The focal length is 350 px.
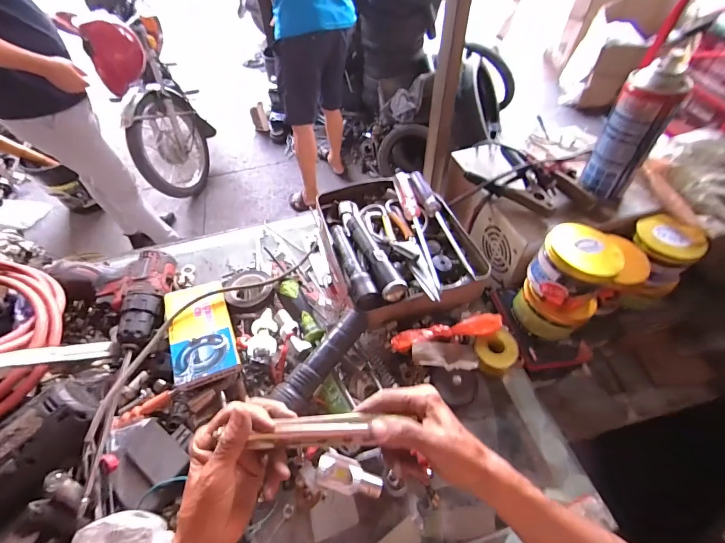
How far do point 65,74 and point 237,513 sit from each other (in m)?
1.47

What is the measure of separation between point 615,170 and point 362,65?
216.6 centimetres

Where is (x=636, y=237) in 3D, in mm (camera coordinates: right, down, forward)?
(380, -48, 483)

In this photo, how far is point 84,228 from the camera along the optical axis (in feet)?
6.61

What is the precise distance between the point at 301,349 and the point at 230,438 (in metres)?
0.15

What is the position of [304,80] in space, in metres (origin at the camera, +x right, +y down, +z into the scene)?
(-0.259, -0.858, 1.560)

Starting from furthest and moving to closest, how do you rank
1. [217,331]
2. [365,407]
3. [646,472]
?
[646,472] → [217,331] → [365,407]

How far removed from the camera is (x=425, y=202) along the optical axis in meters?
0.55

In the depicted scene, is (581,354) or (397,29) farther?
(397,29)

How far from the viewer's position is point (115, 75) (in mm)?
1369

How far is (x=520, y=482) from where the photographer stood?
305 mm

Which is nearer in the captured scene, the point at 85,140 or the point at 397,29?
the point at 85,140

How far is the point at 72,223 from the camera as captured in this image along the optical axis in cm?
201.6

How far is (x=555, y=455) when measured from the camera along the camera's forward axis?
38.9 centimetres

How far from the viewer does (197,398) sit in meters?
0.41

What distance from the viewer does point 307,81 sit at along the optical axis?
1564 mm

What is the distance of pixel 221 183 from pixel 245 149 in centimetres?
39.0

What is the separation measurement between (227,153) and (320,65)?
1138mm

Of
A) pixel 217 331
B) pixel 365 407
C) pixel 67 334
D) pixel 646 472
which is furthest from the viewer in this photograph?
pixel 646 472

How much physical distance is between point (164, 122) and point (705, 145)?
2.25 m

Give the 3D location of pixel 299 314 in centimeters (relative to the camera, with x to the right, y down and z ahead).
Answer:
(-8.5, 5.8, 46.5)

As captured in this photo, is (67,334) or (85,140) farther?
(85,140)

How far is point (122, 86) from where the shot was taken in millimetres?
1406
